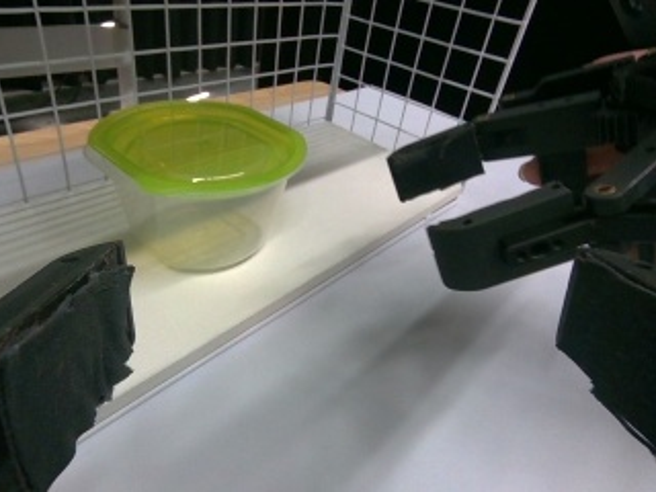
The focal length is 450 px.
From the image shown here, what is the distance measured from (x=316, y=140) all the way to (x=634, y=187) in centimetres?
30.5

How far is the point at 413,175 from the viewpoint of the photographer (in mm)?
210

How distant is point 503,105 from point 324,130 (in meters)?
0.236

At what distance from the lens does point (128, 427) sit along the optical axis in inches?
6.98

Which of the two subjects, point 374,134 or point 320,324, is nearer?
point 320,324

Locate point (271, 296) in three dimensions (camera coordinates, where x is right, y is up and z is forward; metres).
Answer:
(-0.030, -0.027, 0.235)

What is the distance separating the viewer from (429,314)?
266mm

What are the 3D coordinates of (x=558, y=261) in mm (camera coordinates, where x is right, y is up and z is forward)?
(67, -5, 133)

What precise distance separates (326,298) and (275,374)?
0.206 ft

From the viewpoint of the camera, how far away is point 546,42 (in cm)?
68.3

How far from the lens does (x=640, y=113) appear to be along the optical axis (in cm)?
16.4

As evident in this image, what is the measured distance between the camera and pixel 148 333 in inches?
7.86

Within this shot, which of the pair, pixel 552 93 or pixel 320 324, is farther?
pixel 320 324

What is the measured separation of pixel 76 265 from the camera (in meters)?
0.074

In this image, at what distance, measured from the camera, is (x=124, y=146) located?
0.214m

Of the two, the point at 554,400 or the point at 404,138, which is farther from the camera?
the point at 404,138

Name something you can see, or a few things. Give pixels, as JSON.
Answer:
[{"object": "green lid", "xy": [199, 179]}]

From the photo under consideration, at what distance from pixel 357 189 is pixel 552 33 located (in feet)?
1.726
